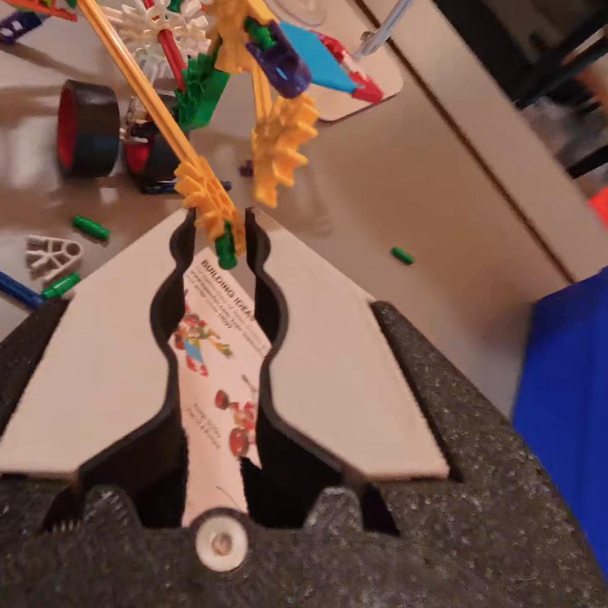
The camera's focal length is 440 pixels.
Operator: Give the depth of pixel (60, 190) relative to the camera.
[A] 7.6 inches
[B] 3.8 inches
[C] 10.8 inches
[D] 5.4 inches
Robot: [A] 7.6 inches
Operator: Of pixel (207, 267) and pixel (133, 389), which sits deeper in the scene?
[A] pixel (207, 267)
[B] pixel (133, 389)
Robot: [A] pixel (207, 267)
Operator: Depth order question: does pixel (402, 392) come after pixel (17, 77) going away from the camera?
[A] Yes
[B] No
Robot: [B] No
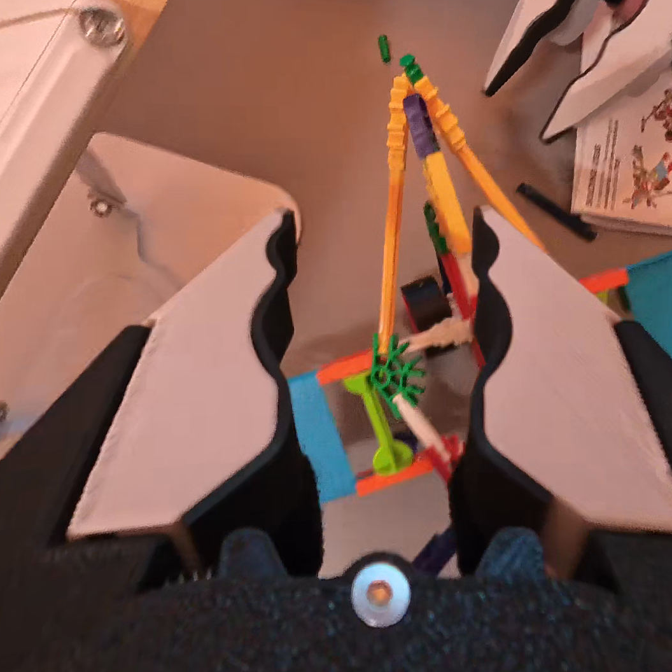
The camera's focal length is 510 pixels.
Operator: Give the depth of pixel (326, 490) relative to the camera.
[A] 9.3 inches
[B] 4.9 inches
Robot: [A] 9.3 inches
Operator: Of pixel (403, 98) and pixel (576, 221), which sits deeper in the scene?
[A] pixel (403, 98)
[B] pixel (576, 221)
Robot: [B] pixel (576, 221)
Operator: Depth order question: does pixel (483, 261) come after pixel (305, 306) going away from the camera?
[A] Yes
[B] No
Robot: [B] No
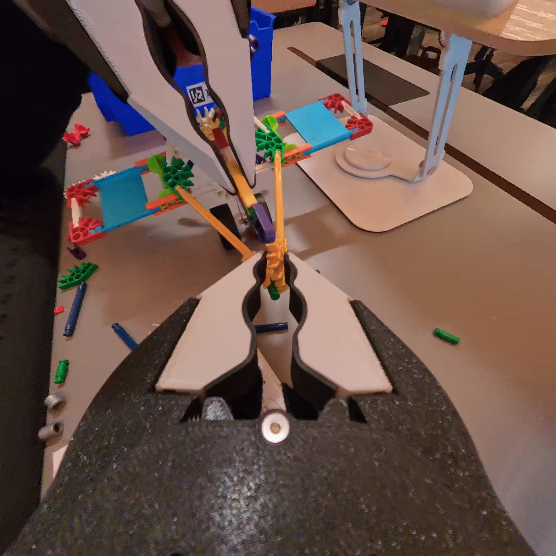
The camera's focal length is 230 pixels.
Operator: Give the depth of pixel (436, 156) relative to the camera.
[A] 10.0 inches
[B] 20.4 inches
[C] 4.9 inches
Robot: [A] 10.0 inches
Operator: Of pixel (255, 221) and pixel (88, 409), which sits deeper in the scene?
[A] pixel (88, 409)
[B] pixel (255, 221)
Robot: [B] pixel (255, 221)
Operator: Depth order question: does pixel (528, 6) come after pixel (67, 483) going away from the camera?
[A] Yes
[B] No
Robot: [A] Yes
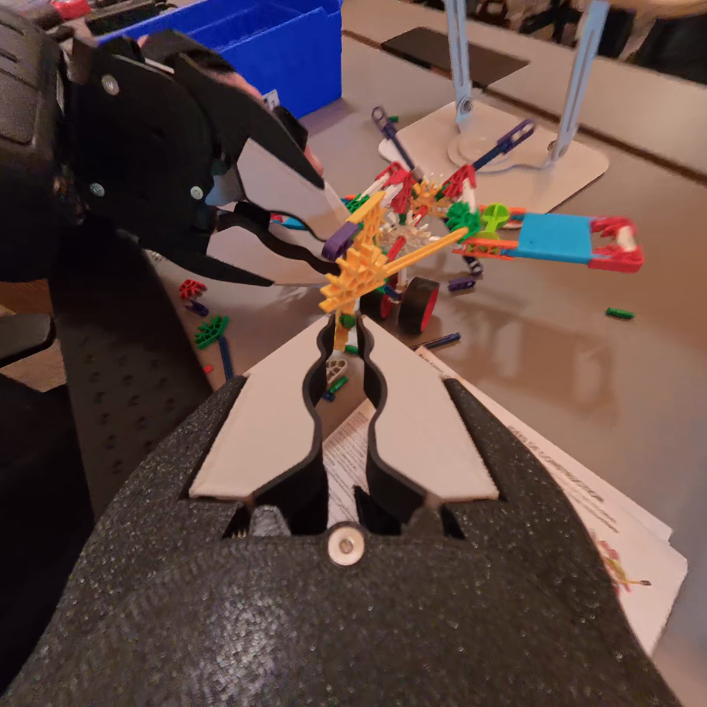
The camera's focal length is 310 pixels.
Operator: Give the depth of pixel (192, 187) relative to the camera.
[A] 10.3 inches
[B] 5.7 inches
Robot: [B] 5.7 inches
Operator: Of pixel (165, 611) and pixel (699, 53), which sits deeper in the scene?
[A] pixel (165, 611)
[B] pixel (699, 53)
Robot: [B] pixel (699, 53)
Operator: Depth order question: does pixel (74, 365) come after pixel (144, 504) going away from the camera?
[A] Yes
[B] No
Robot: [A] Yes
